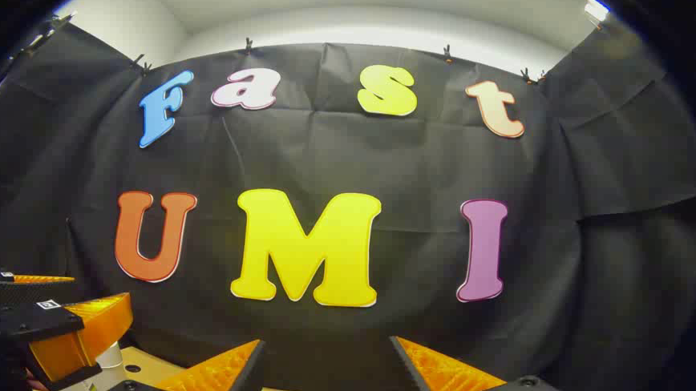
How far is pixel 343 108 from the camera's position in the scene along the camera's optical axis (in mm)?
701

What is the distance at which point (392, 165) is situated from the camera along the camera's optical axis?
0.630 m

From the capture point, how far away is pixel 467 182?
62.5cm

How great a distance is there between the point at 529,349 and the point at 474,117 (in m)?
0.848

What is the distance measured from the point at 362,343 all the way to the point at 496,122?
0.853m

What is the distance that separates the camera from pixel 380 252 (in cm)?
54.6

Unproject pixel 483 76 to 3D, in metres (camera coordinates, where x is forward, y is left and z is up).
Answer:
(0.821, -0.544, 0.561)

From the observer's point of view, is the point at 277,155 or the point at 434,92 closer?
the point at 277,155

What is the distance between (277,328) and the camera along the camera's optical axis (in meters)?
0.506

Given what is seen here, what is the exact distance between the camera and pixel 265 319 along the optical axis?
50.9cm

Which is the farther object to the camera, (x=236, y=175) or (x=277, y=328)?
(x=236, y=175)

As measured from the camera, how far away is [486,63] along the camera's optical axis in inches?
34.38

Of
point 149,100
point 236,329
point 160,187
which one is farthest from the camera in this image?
point 149,100

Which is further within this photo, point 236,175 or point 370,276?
point 236,175

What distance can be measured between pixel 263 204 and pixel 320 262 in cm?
20.4

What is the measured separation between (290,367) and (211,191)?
22.02 inches

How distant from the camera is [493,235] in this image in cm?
56.4

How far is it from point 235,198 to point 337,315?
404 millimetres

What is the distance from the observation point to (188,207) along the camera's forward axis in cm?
57.3

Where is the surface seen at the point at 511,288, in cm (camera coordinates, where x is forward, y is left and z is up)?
(54.0, -44.4, -26.0)

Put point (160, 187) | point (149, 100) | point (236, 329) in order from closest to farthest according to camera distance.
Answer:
1. point (236, 329)
2. point (160, 187)
3. point (149, 100)

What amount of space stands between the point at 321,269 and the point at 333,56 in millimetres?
778

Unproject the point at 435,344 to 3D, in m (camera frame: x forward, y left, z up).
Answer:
(0.511, -0.229, -0.414)
